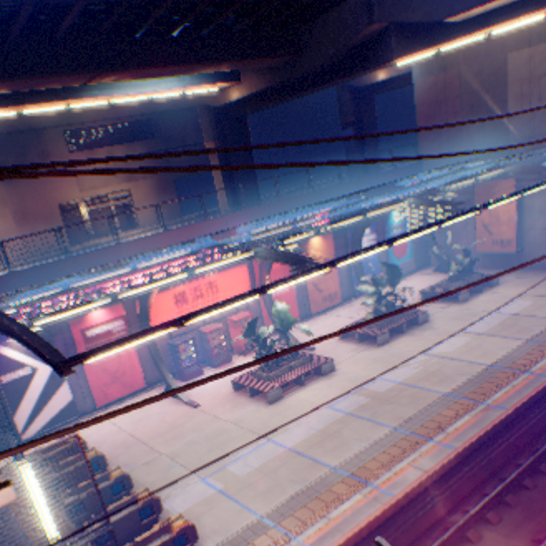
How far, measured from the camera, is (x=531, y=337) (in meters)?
23.6

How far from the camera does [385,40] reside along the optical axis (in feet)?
92.1

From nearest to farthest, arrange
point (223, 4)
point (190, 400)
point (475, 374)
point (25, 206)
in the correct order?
point (475, 374) → point (190, 400) → point (223, 4) → point (25, 206)

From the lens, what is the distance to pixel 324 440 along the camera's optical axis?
17833mm

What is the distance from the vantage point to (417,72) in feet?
122

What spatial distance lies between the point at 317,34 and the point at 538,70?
12.3 m

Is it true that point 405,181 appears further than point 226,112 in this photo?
No

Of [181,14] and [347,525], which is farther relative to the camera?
[181,14]

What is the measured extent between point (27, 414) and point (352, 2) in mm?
23598

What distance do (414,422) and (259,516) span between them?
266 inches

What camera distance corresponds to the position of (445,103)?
36182 millimetres

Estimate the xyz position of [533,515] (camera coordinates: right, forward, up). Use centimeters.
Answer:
(735, 1420, -687)

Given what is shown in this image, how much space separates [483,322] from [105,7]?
21.0 metres

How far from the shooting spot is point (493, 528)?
13.9 meters

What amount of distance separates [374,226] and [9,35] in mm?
22375

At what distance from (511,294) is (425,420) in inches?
575

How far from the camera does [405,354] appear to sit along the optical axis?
24.2 meters

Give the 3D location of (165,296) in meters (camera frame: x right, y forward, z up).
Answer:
(-5.26, 25.85, -1.34)

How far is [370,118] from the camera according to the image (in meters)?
48.4

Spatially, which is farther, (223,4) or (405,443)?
(223,4)

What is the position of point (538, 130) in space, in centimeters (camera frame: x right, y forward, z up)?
(1472, 3225, 745)

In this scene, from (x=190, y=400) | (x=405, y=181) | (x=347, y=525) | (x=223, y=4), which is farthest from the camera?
(x=405, y=181)

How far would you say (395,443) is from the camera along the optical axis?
16.9m
